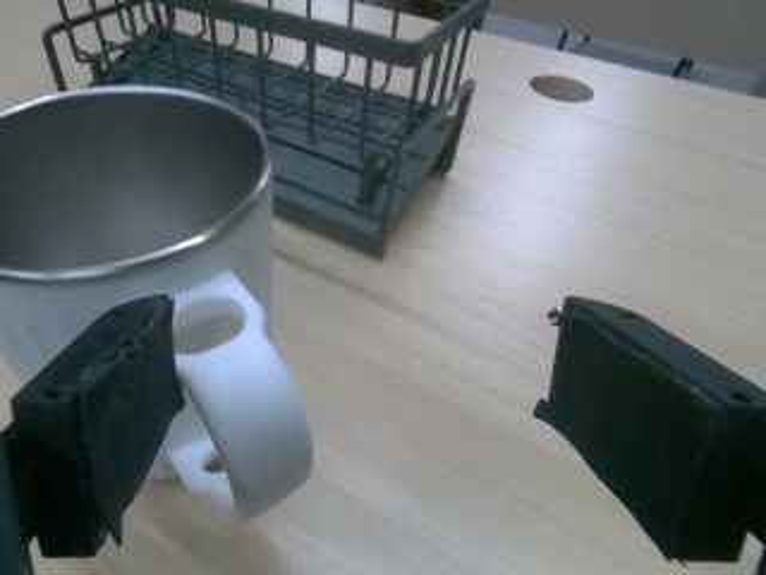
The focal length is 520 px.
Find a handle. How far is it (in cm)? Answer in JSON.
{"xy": [233, 372], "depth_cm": 9.6}
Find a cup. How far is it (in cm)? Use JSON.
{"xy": [89, 202], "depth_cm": 17.3}
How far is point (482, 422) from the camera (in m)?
0.199
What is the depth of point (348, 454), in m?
0.188
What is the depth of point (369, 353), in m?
0.220
